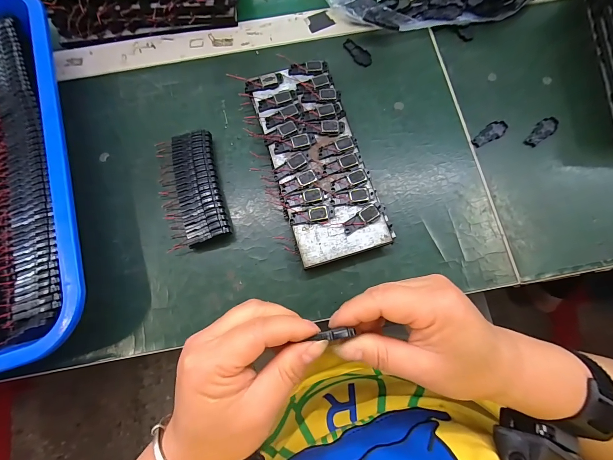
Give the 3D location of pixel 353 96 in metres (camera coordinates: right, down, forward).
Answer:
(0.049, -0.141, 0.312)

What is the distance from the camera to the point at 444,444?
0.206 metres

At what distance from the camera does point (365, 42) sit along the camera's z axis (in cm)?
32.7

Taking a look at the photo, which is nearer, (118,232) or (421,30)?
(118,232)

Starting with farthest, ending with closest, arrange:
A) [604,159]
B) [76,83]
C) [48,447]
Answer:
[48,447], [76,83], [604,159]

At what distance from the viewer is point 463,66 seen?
1.050 ft

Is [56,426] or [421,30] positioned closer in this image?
[421,30]

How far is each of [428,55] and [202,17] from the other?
251mm

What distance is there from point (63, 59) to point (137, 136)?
136 millimetres

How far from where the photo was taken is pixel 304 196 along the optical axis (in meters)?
0.264

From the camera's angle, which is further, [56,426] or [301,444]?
[56,426]

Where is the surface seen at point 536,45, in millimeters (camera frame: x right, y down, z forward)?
(254, -204, 329)

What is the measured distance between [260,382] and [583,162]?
0.359m

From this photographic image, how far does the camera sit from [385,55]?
12.77 inches

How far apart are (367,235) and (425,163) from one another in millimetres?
100

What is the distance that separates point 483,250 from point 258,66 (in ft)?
0.963

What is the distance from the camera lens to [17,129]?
0.898 ft

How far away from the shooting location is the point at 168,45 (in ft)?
1.092

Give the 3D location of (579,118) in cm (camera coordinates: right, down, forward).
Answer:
(27.7, -11.3, 30.2)

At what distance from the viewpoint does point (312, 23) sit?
33.7 cm

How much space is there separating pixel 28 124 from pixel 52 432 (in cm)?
110.9

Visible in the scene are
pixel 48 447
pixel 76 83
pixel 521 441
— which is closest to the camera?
pixel 521 441

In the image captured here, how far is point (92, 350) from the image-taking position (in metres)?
0.248
